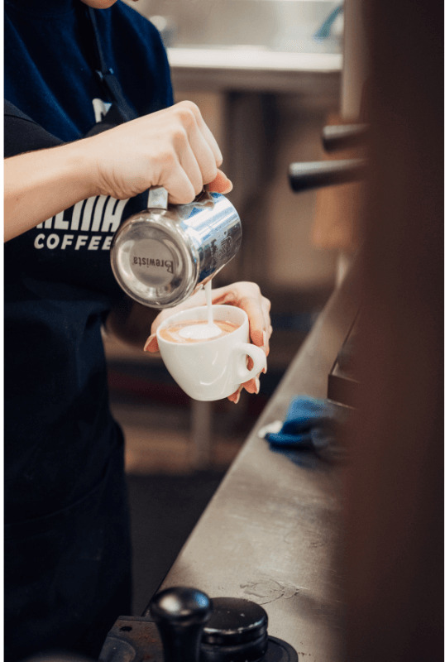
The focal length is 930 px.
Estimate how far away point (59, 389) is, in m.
1.191
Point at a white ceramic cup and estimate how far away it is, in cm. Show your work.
Position in the image: (212, 355)
Opposite edges: (163, 360), (262, 350)
Apparent size = √((262 − 163)² + (360 − 350)²) = 100 px
Physical size ≈ 9.5 cm
Depth = focal length × physical size ÷ apparent size = 930 × 9.5 ÷ 100 = 88.3 cm
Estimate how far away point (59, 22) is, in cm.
113.3
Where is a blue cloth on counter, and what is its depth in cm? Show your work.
Position in the image: (310, 429)
Opposite edges: (270, 446), (348, 413)
Apparent size = √((348 − 270)² + (446 − 413)²) = 85 px
Physical size ≈ 11.6 cm
Depth = focal length × physical size ÷ apparent size = 930 × 11.6 ÷ 85 = 126.9 cm
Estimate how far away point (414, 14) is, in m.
0.513
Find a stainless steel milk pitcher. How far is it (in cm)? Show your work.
Position in the image: (174, 247)
Opposite edges: (117, 280), (235, 209)
Apparent size = √((235 − 117)² + (280 − 209)²) = 138 px
Physical size ≈ 11.8 cm
Depth = focal length × physical size ÷ apparent size = 930 × 11.8 ÷ 138 = 79.5 cm
